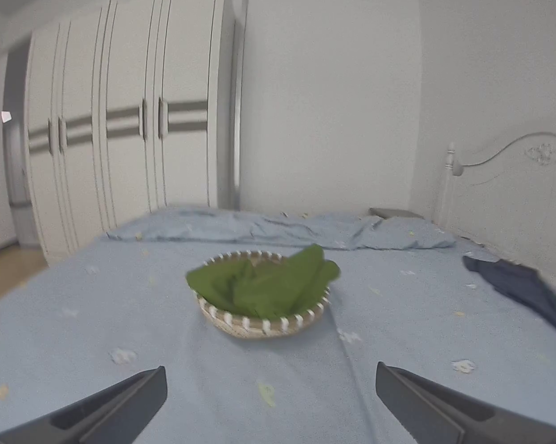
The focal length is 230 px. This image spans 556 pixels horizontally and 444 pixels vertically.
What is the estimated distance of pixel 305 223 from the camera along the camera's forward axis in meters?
1.05

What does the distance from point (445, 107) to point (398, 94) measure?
17.97 inches

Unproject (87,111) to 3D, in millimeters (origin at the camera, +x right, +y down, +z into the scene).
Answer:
(-1251, -785, 1206)

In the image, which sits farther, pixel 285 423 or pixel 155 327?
pixel 155 327

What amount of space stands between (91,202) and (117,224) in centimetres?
26.6

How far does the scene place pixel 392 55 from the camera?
5.473 ft

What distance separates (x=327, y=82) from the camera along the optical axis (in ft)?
5.69

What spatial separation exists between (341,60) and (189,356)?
2169 millimetres

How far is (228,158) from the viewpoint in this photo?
1753mm

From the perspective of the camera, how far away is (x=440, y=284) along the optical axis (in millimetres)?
620

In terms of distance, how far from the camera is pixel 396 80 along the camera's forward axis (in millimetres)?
1728

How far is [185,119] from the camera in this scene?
50.42 inches

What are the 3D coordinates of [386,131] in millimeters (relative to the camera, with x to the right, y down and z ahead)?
(919, -796, 1838)

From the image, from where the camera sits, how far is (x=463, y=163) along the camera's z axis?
1238 millimetres

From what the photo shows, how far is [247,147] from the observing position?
6.014ft

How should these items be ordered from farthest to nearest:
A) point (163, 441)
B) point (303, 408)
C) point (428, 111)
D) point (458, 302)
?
1. point (428, 111)
2. point (458, 302)
3. point (303, 408)
4. point (163, 441)

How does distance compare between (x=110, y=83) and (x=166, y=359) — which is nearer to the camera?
(x=166, y=359)

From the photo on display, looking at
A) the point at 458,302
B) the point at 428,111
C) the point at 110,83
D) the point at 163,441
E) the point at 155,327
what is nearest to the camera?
the point at 163,441

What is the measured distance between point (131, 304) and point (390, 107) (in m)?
2.20

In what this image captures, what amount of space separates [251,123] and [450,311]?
1777 mm

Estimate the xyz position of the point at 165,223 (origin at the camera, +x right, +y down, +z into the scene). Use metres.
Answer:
(-0.495, -0.005, 0.954)

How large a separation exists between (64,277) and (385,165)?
7.196ft

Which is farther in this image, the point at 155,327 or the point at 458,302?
the point at 458,302
